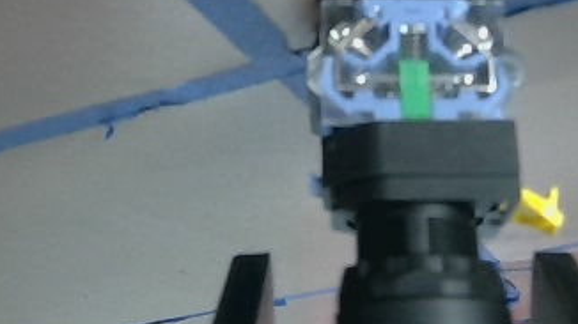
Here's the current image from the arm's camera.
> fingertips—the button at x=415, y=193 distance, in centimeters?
3.3 centimeters
